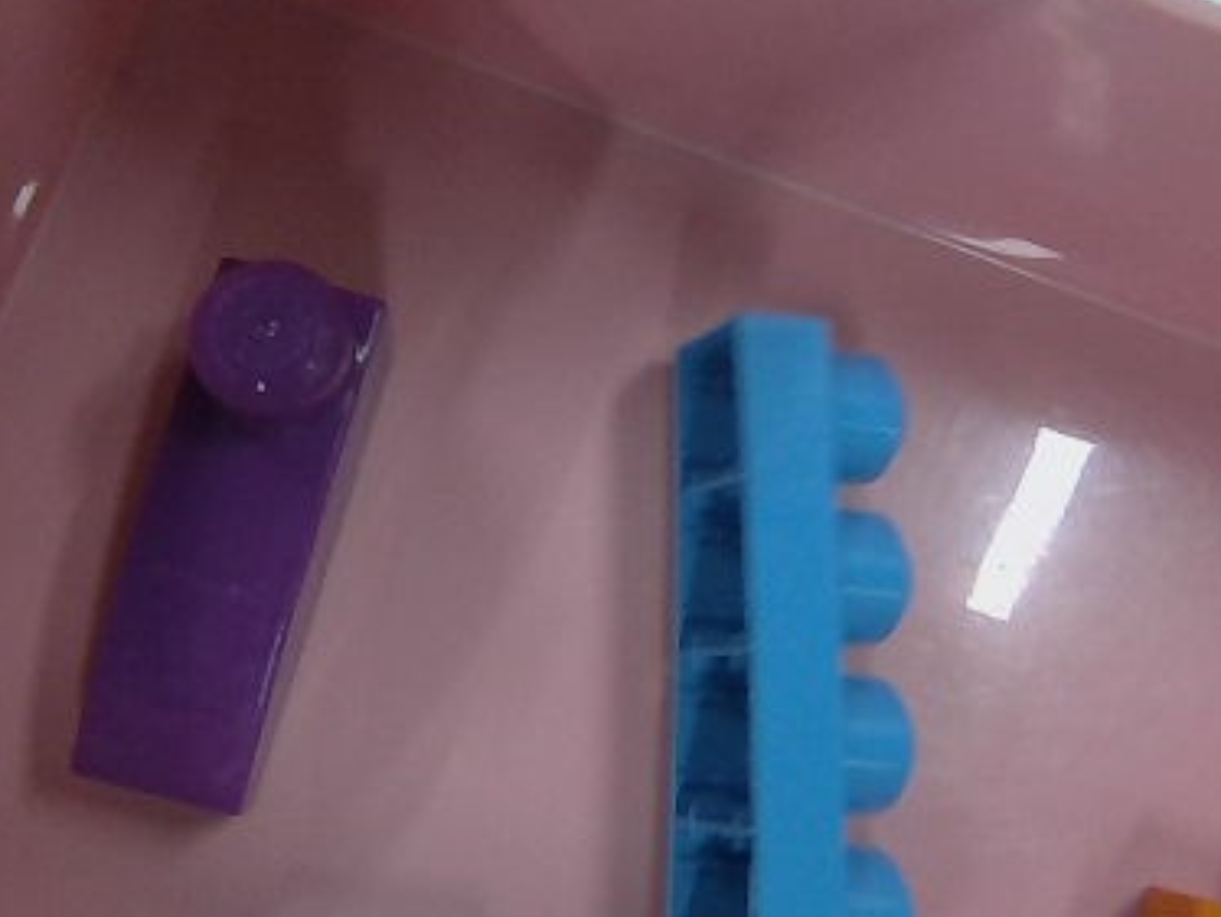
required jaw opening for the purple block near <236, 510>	3.2 centimetres
